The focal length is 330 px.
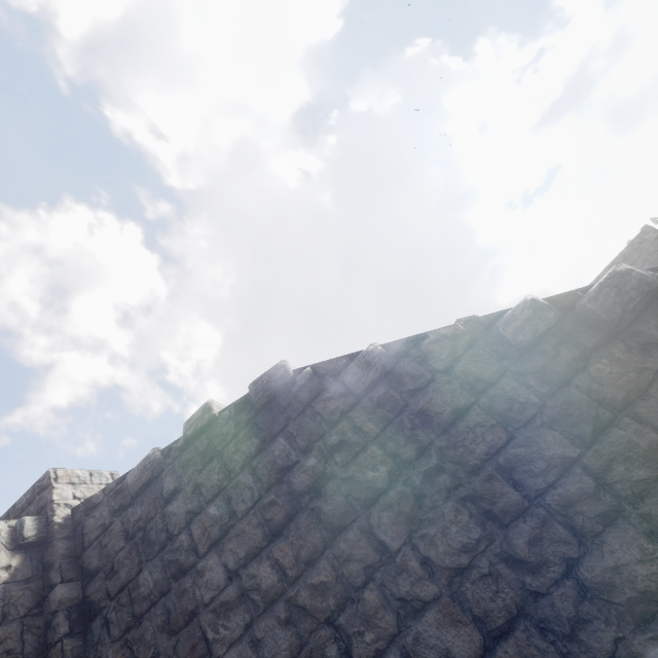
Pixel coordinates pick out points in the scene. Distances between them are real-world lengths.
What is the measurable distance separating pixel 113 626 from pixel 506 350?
5.97 metres

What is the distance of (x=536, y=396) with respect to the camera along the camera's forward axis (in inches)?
133

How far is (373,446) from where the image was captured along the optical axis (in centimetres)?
381

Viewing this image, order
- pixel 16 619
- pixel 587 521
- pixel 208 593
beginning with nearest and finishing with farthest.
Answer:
pixel 587 521 < pixel 208 593 < pixel 16 619

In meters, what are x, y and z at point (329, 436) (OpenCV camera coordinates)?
(0.01, 1.33, 4.09)

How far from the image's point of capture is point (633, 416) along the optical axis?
2992 millimetres

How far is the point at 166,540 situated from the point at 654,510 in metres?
5.34

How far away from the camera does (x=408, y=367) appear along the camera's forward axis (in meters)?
4.07

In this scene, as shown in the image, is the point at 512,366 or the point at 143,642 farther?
the point at 143,642

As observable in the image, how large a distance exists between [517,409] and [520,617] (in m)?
1.73

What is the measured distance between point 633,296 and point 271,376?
430cm

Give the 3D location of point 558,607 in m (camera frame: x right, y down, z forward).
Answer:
(1.85, 2.24, 2.65)

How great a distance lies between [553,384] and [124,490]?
240 inches

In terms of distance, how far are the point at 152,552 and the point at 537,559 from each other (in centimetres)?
459

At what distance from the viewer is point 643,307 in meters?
3.28

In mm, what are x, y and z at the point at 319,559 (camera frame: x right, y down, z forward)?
(-105, 2475, 3527)

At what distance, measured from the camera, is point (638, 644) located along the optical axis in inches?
94.8

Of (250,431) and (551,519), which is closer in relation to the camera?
(551,519)

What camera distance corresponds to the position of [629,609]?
2498 millimetres

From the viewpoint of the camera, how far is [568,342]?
348cm

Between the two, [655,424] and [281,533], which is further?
[281,533]

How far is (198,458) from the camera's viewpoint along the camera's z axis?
4.80 metres

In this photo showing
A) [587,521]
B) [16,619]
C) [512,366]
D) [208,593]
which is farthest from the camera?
[16,619]
